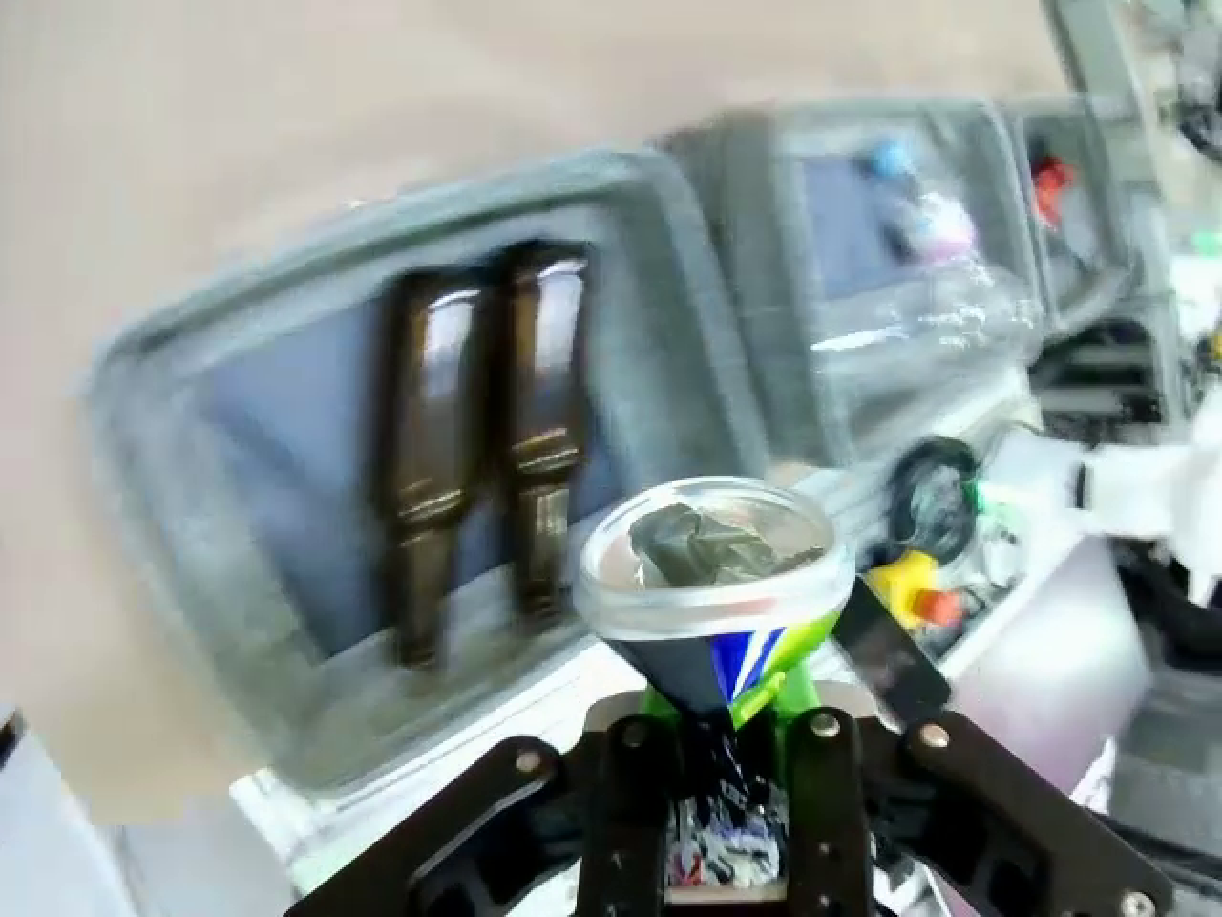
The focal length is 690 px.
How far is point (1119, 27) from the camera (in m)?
1.20
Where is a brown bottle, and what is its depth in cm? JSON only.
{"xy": [545, 272], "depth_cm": 33.2}
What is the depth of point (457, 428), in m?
0.33
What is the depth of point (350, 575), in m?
0.35
